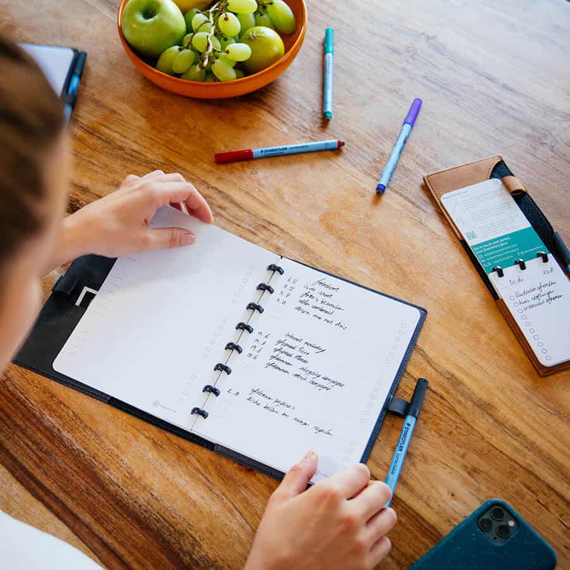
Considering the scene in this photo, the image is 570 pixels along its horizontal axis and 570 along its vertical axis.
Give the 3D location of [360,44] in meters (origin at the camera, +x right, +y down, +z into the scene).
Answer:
(0.14, -0.44, 1.04)

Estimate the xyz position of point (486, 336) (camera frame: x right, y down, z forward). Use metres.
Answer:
(0.29, 0.07, 0.82)

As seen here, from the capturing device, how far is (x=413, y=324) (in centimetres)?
82

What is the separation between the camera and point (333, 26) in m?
1.06

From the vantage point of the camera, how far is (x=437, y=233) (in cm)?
90

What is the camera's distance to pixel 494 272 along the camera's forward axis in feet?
2.81

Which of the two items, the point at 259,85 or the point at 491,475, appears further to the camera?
the point at 259,85

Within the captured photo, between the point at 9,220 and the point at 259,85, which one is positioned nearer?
the point at 9,220

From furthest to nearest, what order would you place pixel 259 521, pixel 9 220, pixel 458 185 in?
pixel 458 185 → pixel 259 521 → pixel 9 220

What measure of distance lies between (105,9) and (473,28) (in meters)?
0.69

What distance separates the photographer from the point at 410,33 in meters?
1.05

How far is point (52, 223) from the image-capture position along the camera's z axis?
504 millimetres

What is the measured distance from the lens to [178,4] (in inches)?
37.6

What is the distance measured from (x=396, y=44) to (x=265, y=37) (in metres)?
0.27

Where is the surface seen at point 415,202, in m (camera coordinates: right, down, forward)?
(0.21, -0.13, 0.92)

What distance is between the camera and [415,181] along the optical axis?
93cm

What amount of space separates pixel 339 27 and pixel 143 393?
75cm

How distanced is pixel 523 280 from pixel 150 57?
0.70 metres

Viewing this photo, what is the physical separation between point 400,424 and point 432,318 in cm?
16

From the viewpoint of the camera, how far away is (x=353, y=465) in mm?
715

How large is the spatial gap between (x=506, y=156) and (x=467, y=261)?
0.70 ft

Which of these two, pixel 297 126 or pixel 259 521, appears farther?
pixel 297 126

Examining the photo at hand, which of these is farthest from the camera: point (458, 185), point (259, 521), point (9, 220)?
point (458, 185)
